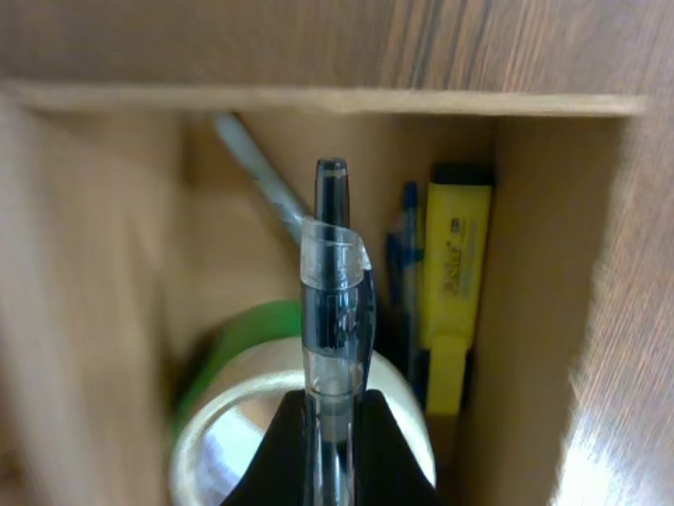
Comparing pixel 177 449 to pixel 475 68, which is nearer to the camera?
pixel 177 449

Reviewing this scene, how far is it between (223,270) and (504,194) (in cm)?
12.8

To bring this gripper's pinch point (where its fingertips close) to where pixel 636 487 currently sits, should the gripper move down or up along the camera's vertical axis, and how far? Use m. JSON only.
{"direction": "down", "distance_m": 0.094}

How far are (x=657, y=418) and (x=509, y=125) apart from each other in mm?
174

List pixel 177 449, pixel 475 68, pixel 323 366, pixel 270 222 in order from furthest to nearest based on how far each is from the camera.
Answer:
pixel 270 222, pixel 475 68, pixel 177 449, pixel 323 366

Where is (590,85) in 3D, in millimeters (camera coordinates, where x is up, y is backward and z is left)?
(68, -183, -103)

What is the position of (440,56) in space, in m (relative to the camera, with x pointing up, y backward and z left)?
(0.079, -0.183, -0.042)

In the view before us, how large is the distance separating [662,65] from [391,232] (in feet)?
0.417

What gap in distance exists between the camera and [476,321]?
7.94 inches

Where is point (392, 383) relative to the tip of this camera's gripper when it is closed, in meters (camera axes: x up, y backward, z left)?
(-0.011, -0.064, -0.019)

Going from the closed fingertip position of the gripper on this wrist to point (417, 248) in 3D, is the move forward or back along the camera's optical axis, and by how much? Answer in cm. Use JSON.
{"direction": "forward", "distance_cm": 10.1}

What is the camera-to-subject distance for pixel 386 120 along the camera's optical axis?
19.2 centimetres

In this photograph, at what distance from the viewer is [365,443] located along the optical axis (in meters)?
0.070

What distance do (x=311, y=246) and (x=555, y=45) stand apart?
6.04 inches

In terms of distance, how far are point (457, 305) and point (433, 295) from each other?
0.011 metres

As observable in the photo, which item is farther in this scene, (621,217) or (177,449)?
(621,217)

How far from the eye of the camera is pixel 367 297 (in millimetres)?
91

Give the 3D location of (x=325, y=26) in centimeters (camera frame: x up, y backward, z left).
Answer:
(9.1, -18.2, 0.5)

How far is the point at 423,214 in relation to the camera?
0.196 metres

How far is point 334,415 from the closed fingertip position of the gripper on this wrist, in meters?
0.002

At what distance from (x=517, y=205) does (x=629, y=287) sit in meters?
0.087

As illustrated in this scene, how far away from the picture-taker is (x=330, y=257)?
0.086 m

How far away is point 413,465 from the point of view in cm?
6.3

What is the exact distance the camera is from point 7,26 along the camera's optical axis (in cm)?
18.8

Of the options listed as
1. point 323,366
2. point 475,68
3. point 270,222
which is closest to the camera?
point 323,366

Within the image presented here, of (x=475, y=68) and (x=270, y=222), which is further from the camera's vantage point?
(x=270, y=222)

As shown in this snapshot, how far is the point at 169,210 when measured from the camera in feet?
0.678
